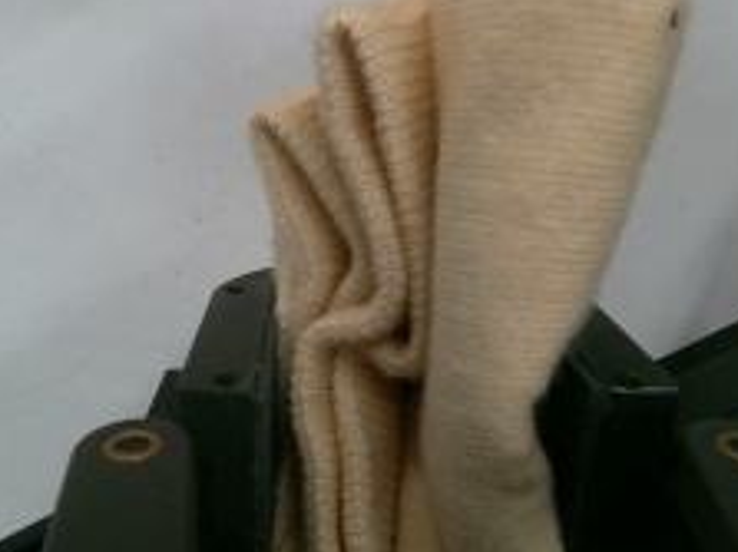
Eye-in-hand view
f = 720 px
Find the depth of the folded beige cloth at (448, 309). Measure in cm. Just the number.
7.5
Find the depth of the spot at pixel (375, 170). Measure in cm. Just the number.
7.9
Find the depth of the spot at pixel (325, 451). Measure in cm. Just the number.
8.3
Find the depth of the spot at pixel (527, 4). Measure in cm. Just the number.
6.8
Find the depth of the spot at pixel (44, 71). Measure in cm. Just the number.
11.2
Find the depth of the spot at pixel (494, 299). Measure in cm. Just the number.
7.2
